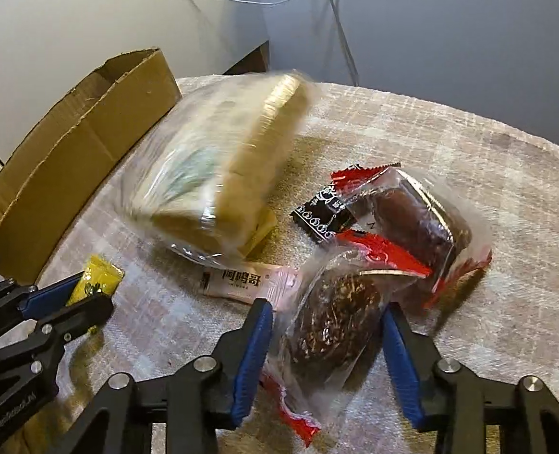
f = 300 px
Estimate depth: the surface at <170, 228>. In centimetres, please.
13.0 cm
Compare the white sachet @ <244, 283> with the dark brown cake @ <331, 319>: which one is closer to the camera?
The dark brown cake
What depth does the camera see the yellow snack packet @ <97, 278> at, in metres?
0.163 m
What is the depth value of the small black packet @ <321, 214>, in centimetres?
15.1 cm
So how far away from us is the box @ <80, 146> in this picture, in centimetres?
20.4 cm
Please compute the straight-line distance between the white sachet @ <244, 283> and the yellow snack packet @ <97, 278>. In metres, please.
0.103 m
